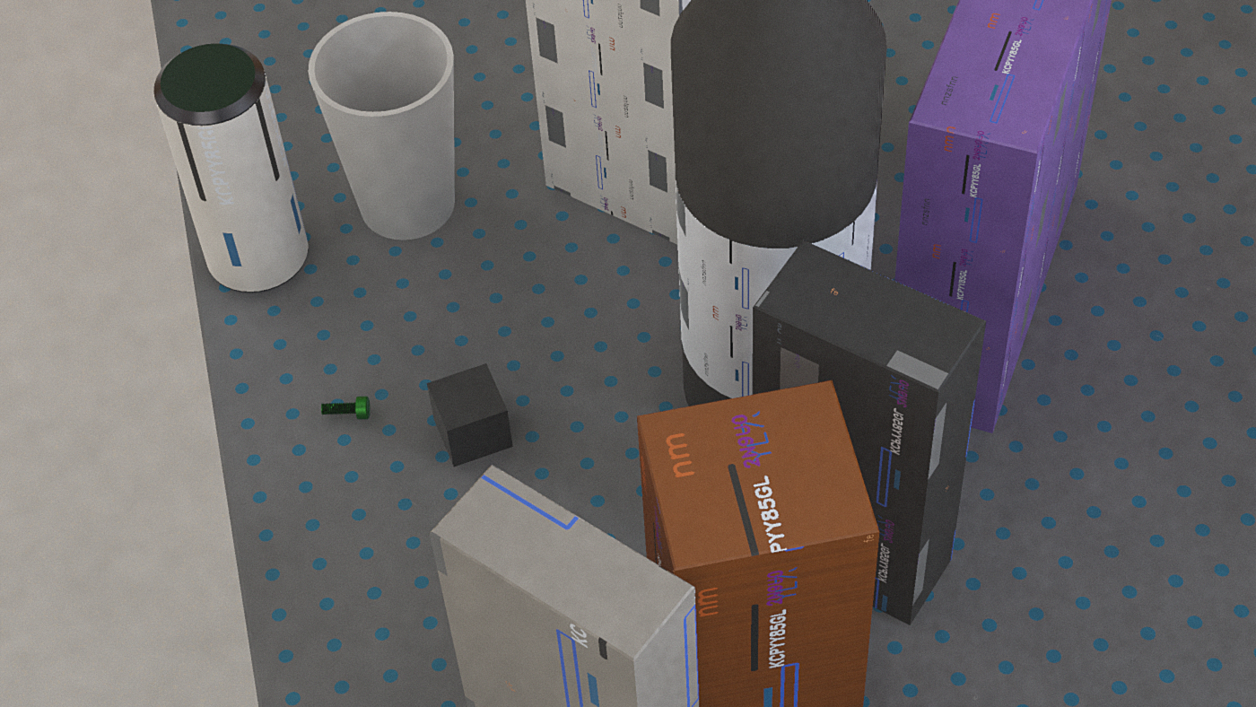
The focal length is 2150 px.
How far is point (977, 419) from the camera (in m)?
1.032
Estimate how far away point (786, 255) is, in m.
0.915
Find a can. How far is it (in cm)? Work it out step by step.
Pixel: (232, 166)
Endpoints: (181, 184), (285, 151)
Size in pixels = √((285 − 181)² + (184 − 151)²) = 109 px
Actual size ≈ 5.2 cm
Distance = focal length × actual size / size in pixels = 2150 × 5.2 / 109 = 102.6 cm
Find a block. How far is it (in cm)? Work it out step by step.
Pixel: (470, 414)
Endpoints: (456, 373), (484, 456)
Size in pixels = √((484 − 456)² + (456 − 373)²) = 88 px
Actual size ≈ 4.3 cm
Distance = focal length × actual size / size in pixels = 2150 × 4.3 / 88 = 105.1 cm
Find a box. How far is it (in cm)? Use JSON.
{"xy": [998, 167], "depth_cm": 89.2}
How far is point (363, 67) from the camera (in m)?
1.097
